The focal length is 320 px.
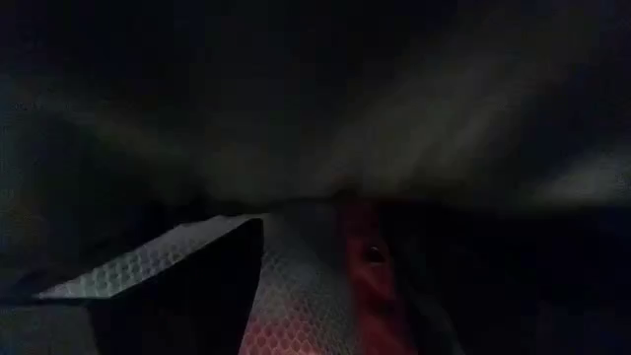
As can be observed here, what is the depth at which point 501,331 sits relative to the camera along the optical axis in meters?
0.068

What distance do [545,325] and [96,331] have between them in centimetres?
7.0

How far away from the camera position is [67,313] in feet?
0.114

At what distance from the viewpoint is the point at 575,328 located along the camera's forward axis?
0.168 ft

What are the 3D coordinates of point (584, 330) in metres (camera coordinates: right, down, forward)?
(0.042, 0.024, 0.050)

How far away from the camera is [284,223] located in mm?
119

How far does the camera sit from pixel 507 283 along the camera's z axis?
2.58 inches

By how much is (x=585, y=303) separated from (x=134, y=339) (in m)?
0.073

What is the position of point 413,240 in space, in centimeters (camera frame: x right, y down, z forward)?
(3.2, 2.0, 10.5)

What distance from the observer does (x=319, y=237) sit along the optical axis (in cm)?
11.7

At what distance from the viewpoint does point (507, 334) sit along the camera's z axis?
0.066 metres

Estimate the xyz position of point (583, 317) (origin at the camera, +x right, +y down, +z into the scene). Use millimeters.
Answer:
(42, 22, 50)

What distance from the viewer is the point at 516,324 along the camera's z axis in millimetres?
64

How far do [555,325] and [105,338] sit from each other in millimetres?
69

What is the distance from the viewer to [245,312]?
0.086 metres
